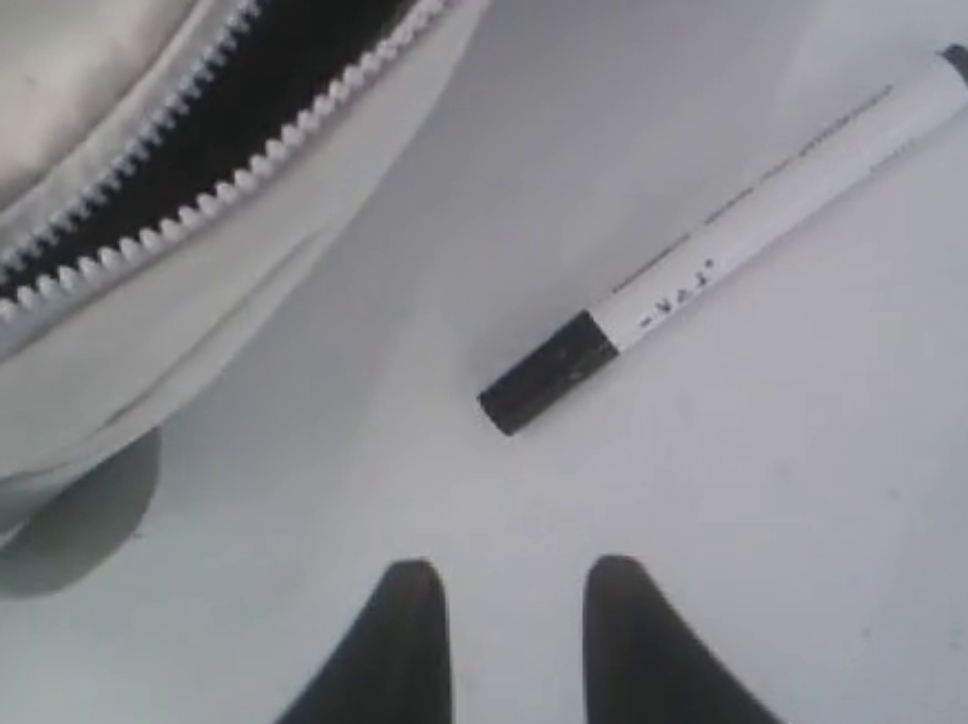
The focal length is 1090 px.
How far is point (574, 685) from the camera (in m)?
0.26
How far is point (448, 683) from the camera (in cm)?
11.6
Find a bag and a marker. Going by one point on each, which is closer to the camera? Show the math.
Bag: pixel (85, 122), depth ≈ 15.7 cm
Marker: pixel (902, 111), depth ≈ 25.2 cm
Compare the depths: 15.7 < 25.2
Closer: bag
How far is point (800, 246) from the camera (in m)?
0.26
